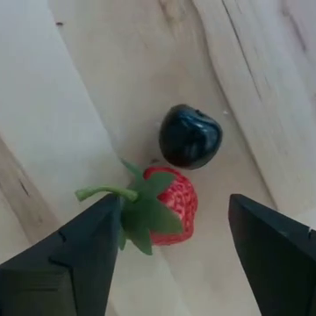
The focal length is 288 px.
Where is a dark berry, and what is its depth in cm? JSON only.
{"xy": [191, 136], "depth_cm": 10.7}
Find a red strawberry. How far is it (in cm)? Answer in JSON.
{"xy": [169, 204], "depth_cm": 11.0}
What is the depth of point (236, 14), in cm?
12.4
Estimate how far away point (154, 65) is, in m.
0.12
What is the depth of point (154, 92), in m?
0.13
